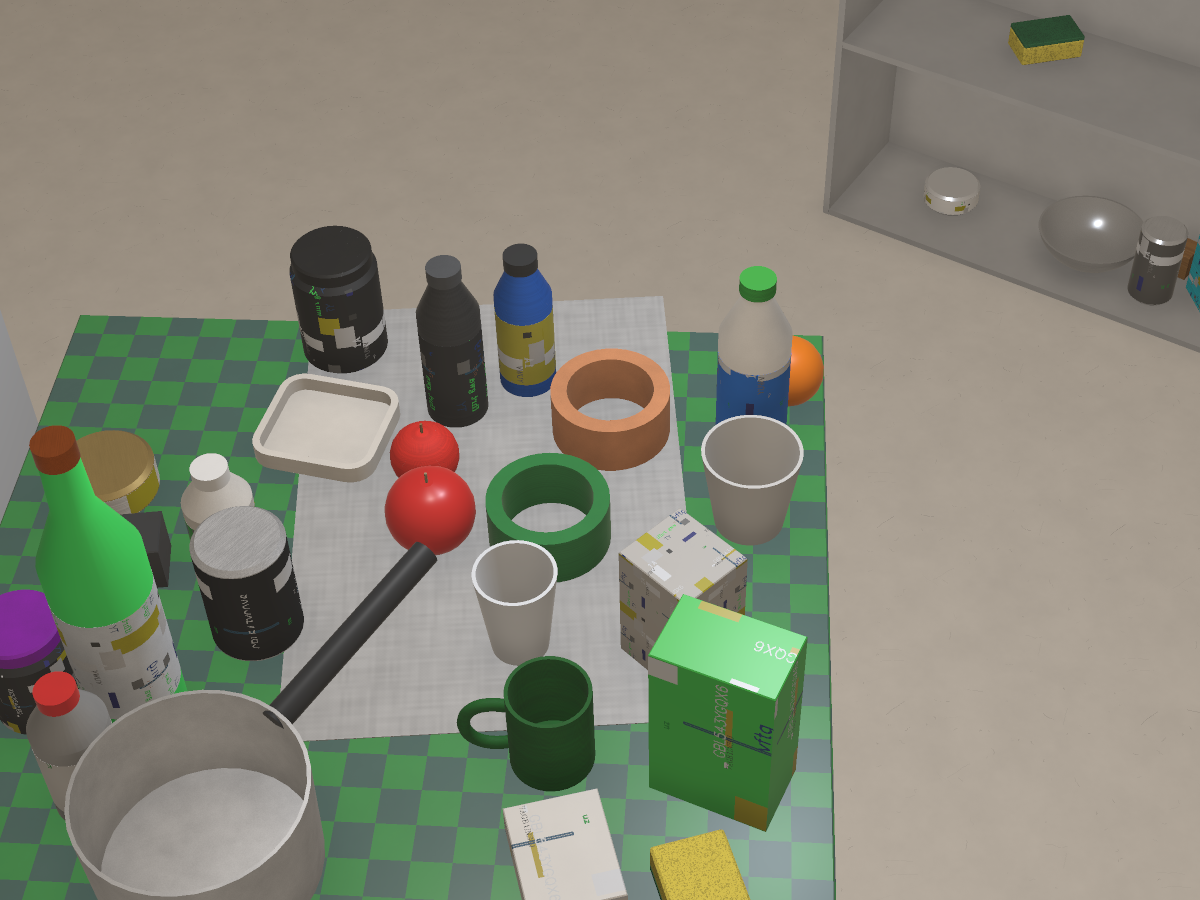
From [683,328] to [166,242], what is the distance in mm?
831

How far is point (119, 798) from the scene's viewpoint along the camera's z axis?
139.1cm

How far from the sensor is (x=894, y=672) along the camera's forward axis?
2.345 m

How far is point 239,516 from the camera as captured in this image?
1.466 meters

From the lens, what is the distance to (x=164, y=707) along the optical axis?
1371 millimetres

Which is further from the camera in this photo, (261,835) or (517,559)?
(517,559)

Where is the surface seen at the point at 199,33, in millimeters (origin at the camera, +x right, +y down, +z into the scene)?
(-711, -740, 3359)

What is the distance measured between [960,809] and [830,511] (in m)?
0.483

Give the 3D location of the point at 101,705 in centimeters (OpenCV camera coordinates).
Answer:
(-35.9, 18.4, 136.1)

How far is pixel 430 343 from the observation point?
1616 millimetres

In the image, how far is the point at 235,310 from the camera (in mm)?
2842

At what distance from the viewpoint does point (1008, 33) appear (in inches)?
108.06

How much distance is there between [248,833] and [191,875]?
51mm

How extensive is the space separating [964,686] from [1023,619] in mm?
136

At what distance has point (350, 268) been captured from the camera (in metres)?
1.655

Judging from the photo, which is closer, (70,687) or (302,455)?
(70,687)
